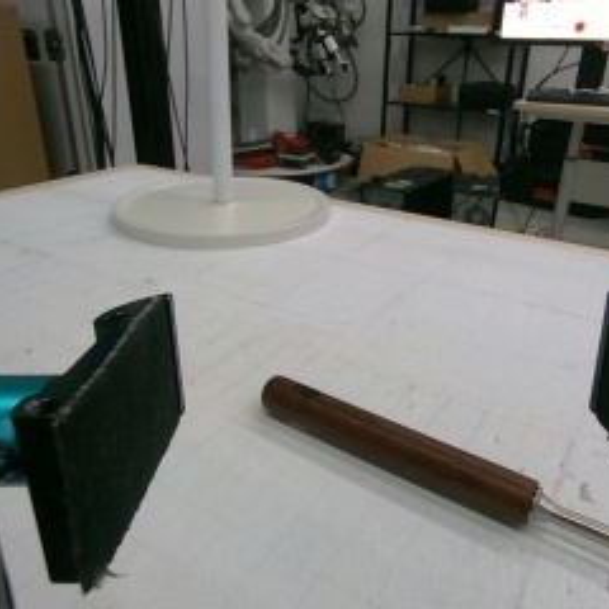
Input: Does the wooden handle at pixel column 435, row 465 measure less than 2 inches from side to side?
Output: yep
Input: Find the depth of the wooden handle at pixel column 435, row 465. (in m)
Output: approximately 0.212 meters
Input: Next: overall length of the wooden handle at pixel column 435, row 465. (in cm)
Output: approximately 12.1 centimeters
